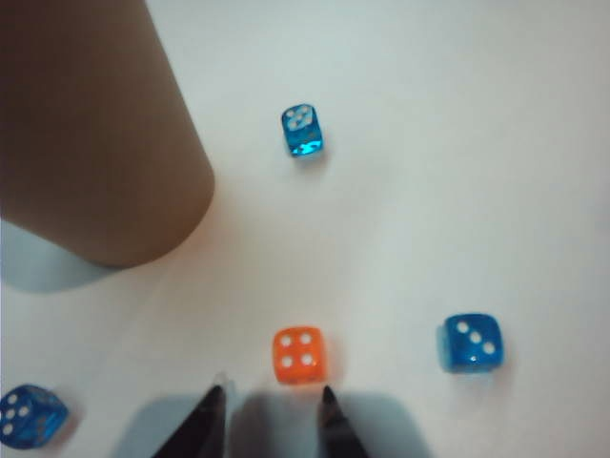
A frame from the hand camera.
Question: Give me the width of the orange die, please.
Answer: 12mm.

Question: Length of the straight line joining the paper cup at [91, 134] and the orange die at [300, 356]?
Answer: 66mm.

